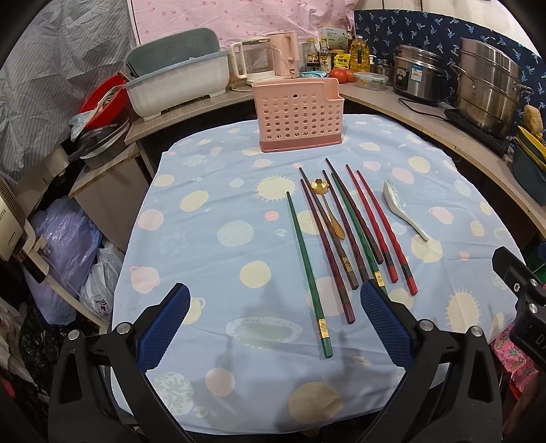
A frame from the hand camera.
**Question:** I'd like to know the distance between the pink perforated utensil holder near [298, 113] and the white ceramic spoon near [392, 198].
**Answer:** About 24.2 cm

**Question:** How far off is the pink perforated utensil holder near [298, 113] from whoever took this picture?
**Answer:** About 37.5 cm

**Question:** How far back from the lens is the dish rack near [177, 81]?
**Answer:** About 55.5 cm

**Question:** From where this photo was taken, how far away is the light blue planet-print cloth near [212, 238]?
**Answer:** About 27.5 cm

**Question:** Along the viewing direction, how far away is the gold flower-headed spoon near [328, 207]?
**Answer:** About 29.5 cm

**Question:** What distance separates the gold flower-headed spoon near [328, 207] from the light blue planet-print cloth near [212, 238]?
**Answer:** About 16.8 cm

